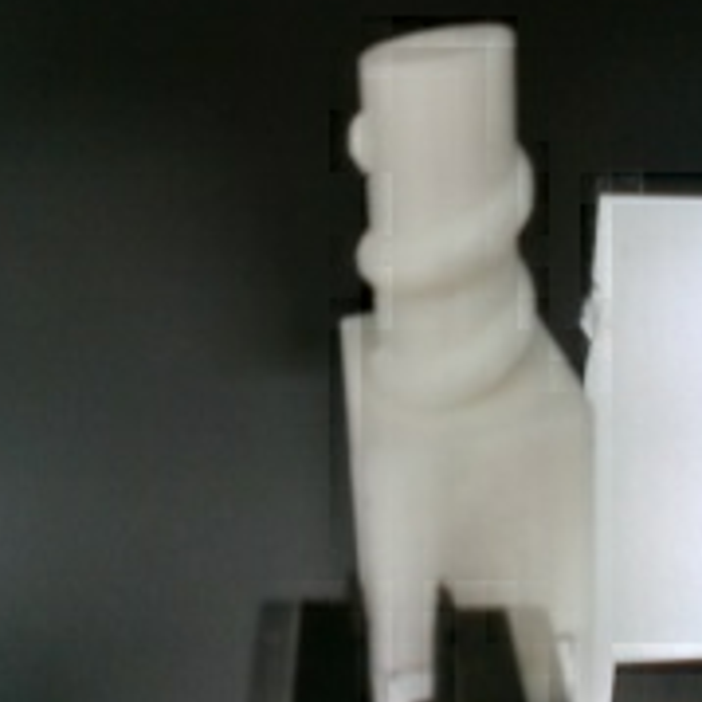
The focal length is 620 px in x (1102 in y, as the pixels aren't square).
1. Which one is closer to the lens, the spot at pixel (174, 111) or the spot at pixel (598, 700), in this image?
The spot at pixel (174, 111)
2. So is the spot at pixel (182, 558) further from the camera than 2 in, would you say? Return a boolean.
True
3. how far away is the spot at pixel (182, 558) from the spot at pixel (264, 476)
About 0.7 in
